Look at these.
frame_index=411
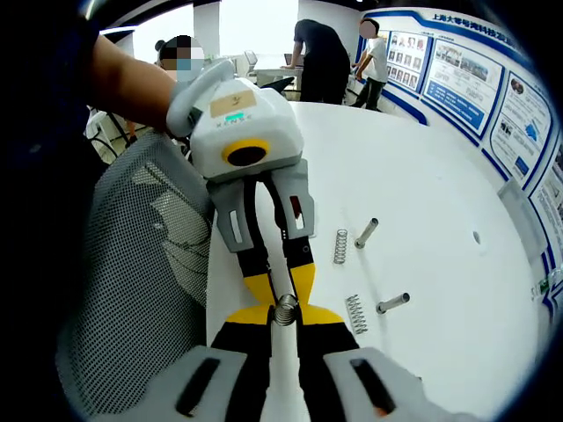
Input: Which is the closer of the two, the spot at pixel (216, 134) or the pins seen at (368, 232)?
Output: the spot at pixel (216, 134)
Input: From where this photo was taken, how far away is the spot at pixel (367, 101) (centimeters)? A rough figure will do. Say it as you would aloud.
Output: one hundred eighty-eight centimetres
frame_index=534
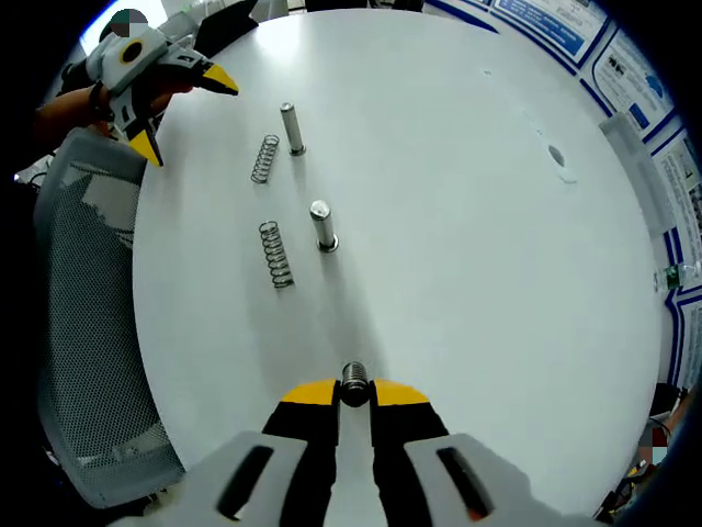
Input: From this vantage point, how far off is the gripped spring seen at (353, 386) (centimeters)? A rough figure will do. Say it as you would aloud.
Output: eleven centimetres
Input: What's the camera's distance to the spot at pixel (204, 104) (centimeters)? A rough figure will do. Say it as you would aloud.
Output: twenty-two centimetres
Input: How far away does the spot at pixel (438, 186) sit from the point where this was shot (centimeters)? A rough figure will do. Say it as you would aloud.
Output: nineteen centimetres
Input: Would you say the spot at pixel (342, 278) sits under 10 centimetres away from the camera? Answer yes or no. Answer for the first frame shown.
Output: no
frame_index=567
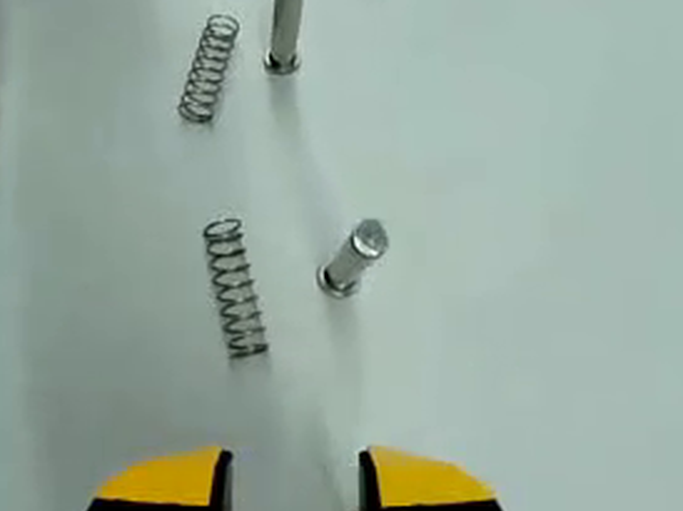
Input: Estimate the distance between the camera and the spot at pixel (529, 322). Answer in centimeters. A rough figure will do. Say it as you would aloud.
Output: twenty-two centimetres
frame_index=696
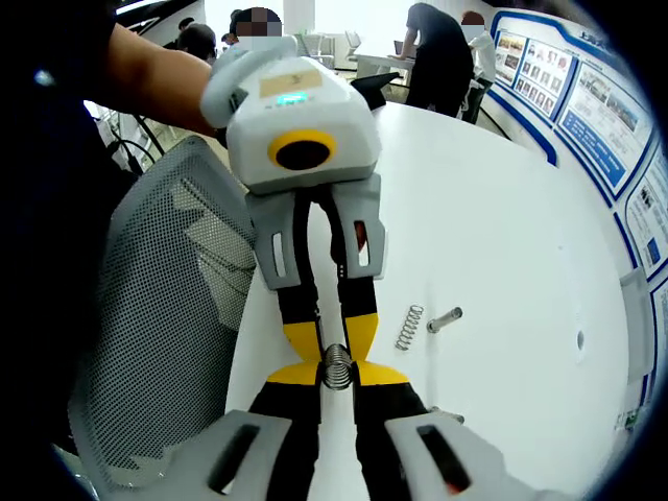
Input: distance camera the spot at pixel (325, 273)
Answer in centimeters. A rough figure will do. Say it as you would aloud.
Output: twenty-six centimetres
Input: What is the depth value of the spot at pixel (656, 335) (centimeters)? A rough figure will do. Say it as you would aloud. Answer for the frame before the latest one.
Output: twenty-three centimetres
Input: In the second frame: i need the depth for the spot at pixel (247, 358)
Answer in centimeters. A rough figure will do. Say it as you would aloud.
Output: sixteen centimetres
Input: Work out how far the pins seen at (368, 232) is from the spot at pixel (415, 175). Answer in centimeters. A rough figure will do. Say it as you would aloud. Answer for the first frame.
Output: thirty-one centimetres
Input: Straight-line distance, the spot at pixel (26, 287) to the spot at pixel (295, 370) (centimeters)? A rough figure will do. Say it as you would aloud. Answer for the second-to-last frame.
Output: eleven centimetres
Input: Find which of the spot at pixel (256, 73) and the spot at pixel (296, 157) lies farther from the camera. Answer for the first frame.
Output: the spot at pixel (256, 73)
